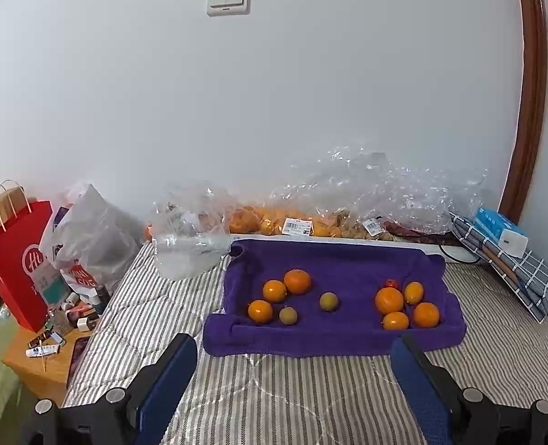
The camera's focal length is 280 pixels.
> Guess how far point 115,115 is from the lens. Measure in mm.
roughly 557 millimetres
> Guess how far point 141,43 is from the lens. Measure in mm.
roughly 489 millimetres
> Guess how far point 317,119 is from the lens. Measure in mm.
roughly 581 millimetres
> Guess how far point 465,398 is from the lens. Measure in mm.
roughly 57 millimetres
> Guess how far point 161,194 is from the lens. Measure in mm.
roughly 647 millimetres
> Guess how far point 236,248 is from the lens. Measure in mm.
roughly 454 millimetres
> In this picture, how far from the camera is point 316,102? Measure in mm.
roughly 565 millimetres
